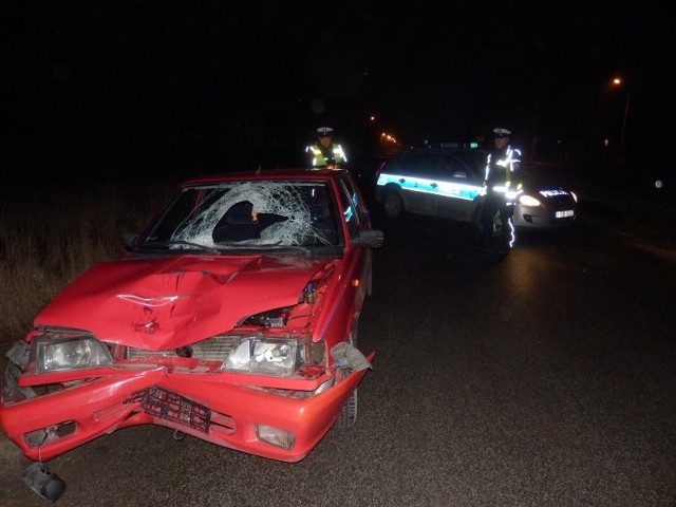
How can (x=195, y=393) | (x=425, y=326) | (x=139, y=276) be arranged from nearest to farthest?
(x=195, y=393)
(x=139, y=276)
(x=425, y=326)

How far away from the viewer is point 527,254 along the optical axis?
8656 millimetres

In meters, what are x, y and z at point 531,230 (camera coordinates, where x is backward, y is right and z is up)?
(-10.35, 4.04, 0.47)

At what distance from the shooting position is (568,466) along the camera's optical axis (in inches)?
115

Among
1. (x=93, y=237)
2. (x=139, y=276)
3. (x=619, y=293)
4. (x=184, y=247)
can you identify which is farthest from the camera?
(x=93, y=237)

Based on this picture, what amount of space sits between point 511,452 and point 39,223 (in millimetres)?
8576

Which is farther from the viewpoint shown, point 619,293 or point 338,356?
point 619,293

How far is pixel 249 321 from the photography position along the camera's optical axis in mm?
2988

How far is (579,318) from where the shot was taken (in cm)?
542

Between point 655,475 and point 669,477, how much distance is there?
69mm

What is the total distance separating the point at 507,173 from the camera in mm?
8656

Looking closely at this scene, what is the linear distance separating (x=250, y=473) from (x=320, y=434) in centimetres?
60

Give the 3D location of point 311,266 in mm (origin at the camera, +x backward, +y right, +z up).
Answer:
(-3395, -184, -90)

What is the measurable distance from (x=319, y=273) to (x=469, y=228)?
865cm

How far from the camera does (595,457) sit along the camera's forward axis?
9.82 feet

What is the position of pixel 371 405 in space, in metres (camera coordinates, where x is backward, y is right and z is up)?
(-3.65, 0.24, -1.11)

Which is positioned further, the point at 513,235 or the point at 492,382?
the point at 513,235

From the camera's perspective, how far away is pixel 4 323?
15.8 feet

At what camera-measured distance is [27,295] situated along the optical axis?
209 inches

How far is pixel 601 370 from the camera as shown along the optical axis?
13.7ft

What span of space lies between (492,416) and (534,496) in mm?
818

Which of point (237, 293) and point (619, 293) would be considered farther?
point (619, 293)

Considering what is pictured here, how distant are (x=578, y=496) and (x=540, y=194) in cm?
797
